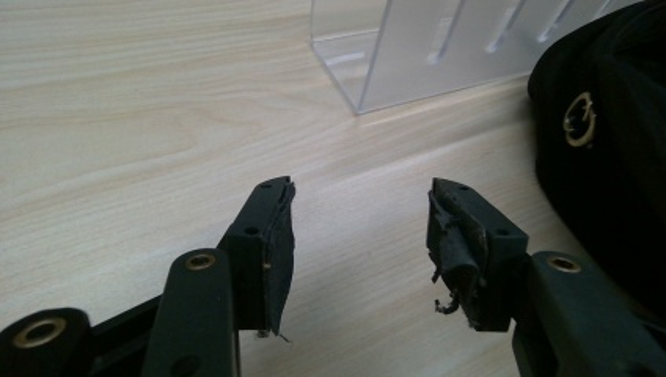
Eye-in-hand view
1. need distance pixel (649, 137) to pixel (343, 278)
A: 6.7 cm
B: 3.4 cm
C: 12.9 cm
C
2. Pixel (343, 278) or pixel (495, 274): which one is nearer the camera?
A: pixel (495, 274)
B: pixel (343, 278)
A
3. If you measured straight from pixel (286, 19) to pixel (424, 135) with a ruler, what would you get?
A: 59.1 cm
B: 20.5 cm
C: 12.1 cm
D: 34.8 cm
C
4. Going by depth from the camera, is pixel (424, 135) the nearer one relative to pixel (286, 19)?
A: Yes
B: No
A
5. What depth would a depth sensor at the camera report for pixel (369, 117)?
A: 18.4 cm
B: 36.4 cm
A
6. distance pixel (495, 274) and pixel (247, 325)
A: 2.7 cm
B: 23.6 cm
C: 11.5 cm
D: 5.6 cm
D
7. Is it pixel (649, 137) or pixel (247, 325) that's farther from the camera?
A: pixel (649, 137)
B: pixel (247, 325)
A
